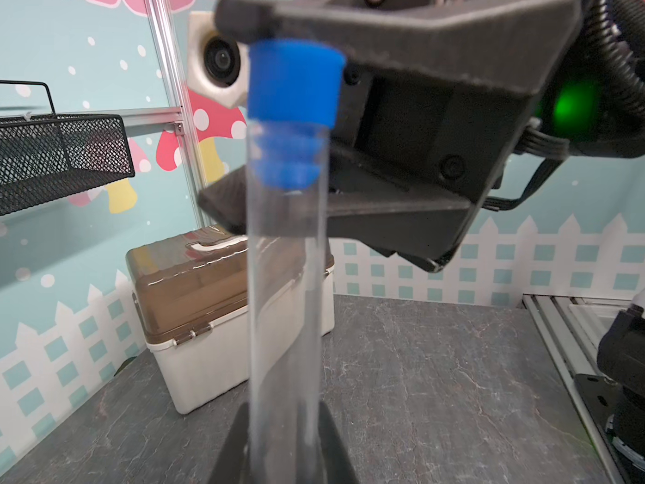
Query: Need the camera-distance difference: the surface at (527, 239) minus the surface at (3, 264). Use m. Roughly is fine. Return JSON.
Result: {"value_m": 0.24}
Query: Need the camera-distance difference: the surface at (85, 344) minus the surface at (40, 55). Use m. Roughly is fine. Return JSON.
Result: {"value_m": 0.08}
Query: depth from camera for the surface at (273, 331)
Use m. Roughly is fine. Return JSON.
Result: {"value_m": 0.07}
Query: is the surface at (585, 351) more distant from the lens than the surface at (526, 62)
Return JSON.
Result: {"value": true}
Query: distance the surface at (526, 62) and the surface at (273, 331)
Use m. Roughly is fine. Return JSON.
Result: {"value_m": 0.08}
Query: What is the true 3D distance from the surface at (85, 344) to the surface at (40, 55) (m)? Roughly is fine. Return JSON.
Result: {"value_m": 0.47}
